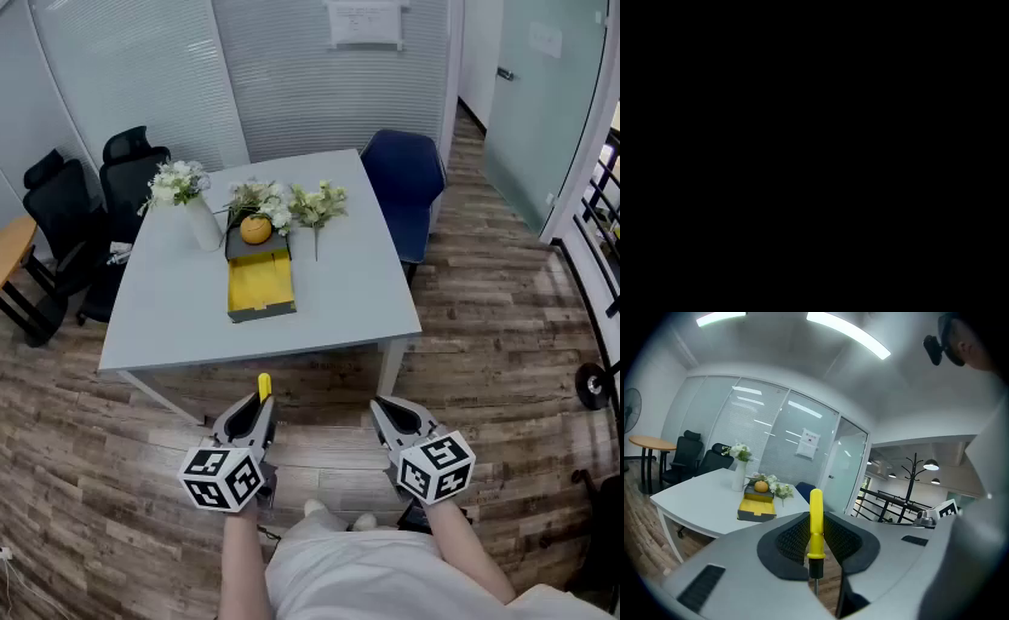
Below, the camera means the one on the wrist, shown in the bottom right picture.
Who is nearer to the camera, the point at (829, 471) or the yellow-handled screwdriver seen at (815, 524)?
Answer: yellow-handled screwdriver seen at (815, 524)
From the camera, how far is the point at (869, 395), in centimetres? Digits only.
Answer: 205.5
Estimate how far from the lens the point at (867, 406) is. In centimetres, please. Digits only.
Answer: 203.2
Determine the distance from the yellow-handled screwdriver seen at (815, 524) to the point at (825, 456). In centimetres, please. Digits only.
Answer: 167.3
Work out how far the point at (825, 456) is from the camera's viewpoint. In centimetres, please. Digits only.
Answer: 174.2
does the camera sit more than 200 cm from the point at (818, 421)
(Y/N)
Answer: N
